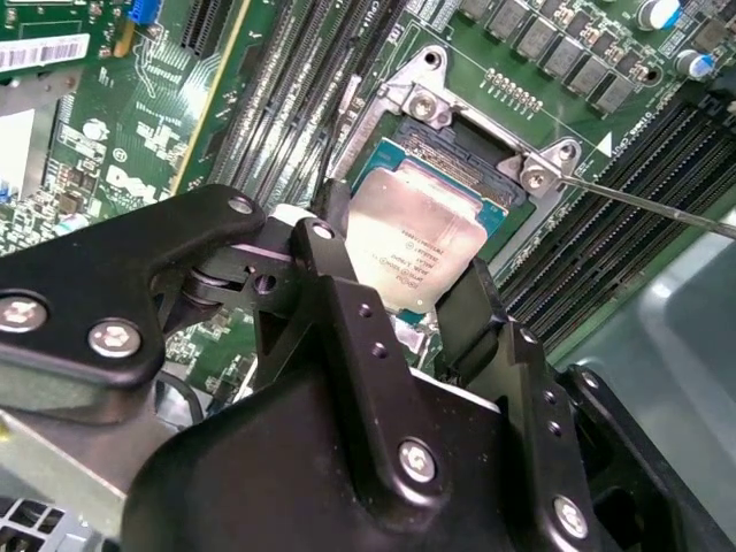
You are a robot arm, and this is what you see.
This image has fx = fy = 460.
The point at (626, 263) closer than 0.4 metres to the lens? True or false? true
What's the z-distance of the point at (583, 488) from the camera? ~0.075 metres
Which sits in front relative to the camera, the point at (561, 442) or the point at (286, 296)? the point at (561, 442)
The point at (520, 206) vs the point at (399, 236), which is nearer the lens? the point at (399, 236)
